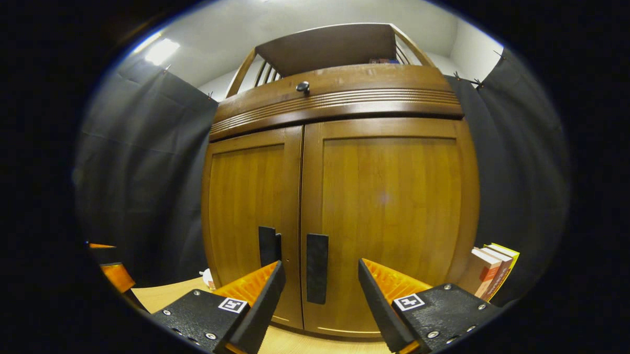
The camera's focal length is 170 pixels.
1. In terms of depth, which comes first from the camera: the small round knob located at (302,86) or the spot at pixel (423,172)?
spot at pixel (423,172)
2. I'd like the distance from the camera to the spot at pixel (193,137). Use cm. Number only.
96.1
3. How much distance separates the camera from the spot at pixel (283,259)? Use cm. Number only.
27.1
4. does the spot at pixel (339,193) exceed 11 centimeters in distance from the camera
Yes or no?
Yes
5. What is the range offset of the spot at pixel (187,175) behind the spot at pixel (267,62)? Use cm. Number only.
29.3
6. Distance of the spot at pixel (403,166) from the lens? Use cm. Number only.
22.4
